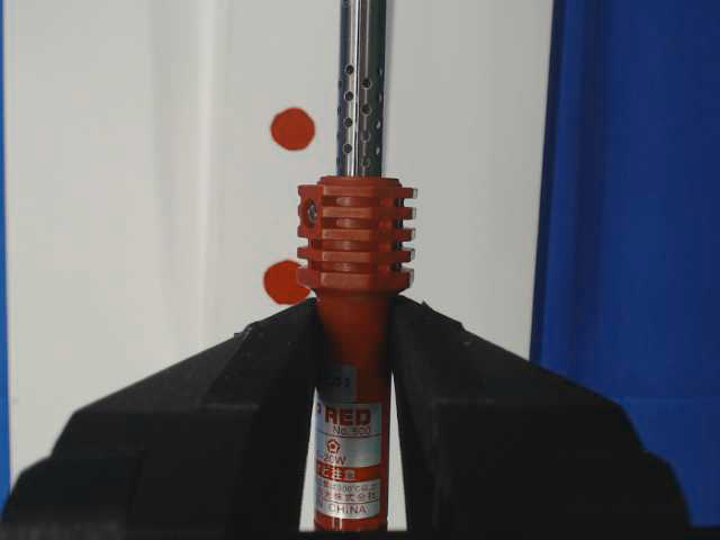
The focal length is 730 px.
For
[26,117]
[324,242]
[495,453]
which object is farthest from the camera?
[26,117]

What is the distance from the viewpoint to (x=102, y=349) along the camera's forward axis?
311 millimetres

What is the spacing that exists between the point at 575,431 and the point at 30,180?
0.273m

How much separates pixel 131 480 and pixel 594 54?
0.302m

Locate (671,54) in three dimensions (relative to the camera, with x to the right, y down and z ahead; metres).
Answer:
(0.138, -0.099, 0.320)

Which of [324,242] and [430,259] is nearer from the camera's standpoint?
[324,242]

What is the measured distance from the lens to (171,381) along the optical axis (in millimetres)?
92

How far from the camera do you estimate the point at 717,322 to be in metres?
0.348

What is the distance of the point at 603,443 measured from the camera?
7.6 cm

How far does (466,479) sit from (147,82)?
0.862 ft

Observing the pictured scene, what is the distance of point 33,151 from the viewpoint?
29.3 cm

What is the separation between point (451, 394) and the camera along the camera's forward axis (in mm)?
86

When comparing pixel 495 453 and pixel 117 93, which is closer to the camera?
pixel 495 453

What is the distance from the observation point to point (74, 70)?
290mm

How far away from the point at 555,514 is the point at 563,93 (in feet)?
0.929

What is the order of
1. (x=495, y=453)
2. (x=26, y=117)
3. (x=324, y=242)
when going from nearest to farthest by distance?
1. (x=495, y=453)
2. (x=324, y=242)
3. (x=26, y=117)

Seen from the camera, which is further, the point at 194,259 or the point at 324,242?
the point at 194,259

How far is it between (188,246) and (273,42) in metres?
0.092

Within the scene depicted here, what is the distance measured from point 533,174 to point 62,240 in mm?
203

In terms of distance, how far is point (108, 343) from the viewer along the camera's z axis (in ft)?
1.019

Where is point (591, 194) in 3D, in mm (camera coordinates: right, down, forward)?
(106, -39, 329)

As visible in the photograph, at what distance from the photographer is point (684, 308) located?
34.4 centimetres

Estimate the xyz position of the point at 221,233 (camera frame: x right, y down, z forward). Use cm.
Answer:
(-5.7, -2.0, 30.9)
